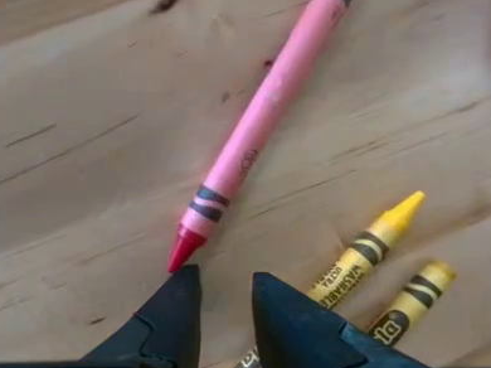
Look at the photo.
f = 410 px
The gap from the gripper tips to the red-pink crayon at (326, 8) is around 0.073 m.
The picture puts the yellow crayon at (429, 284) at a depth of 0.117 m.
Compared with the fingertips, the yellow crayon at (429, 284) sits off to the side by 0.057 m to the right.
